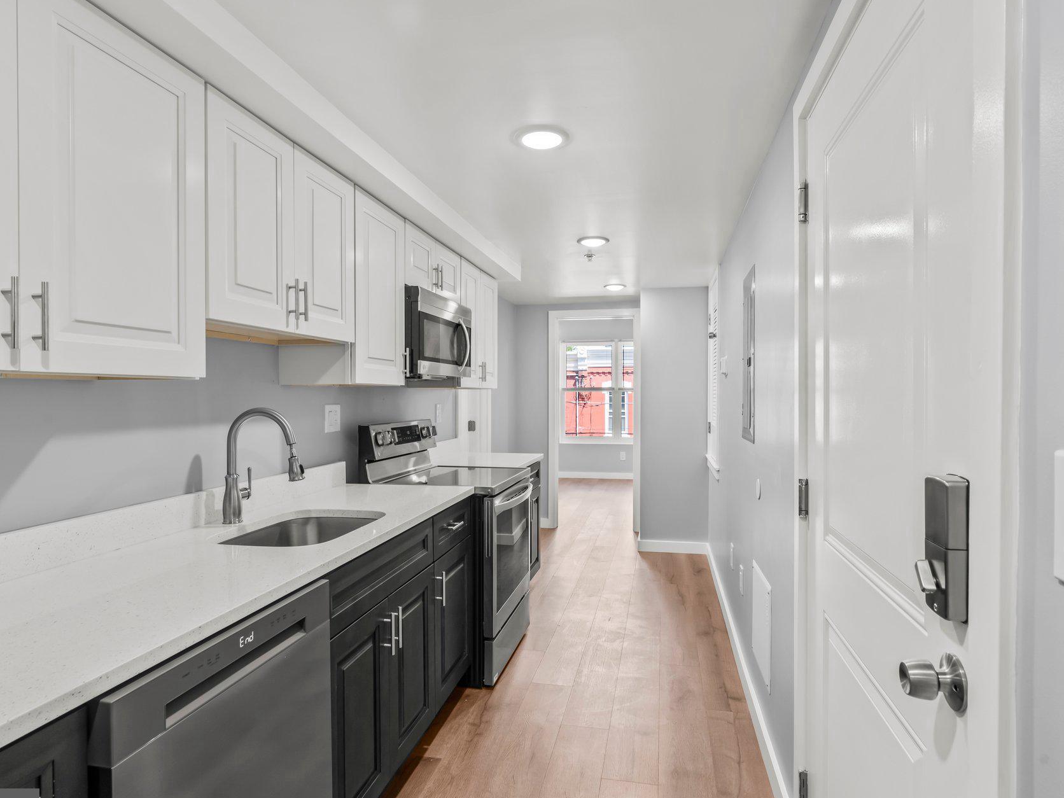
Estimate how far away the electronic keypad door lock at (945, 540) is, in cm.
78.8
